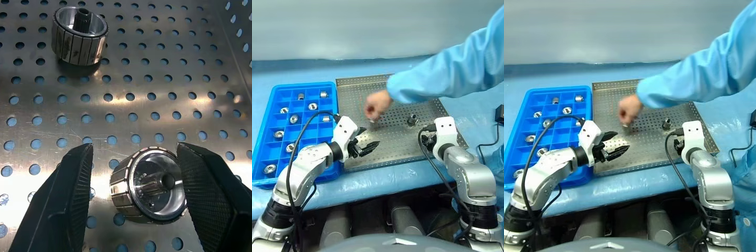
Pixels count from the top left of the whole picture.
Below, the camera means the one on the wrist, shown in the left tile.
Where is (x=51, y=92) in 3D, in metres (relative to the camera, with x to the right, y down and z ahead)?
(-0.057, -0.025, 0.154)

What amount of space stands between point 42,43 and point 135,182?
0.139 m

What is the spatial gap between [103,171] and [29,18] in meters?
0.150

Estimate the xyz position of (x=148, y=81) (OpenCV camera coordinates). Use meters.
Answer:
(0.019, -0.038, 0.178)

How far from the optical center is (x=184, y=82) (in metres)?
0.186

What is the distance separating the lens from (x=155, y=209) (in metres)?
0.111

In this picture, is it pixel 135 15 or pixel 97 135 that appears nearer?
pixel 97 135

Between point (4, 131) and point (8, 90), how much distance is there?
3.3 centimetres

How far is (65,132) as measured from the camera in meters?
0.144

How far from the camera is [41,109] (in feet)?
0.481

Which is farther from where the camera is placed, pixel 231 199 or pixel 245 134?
pixel 245 134

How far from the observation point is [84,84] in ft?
0.534

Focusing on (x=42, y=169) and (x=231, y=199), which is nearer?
(x=231, y=199)

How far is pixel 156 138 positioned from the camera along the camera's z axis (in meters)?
0.159

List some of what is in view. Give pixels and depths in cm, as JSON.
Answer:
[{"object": "metal roller", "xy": [149, 183], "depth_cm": 11.0}]

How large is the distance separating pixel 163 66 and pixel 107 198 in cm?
12.3

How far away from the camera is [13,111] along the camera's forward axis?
0.141 m

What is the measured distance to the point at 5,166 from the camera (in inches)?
4.95
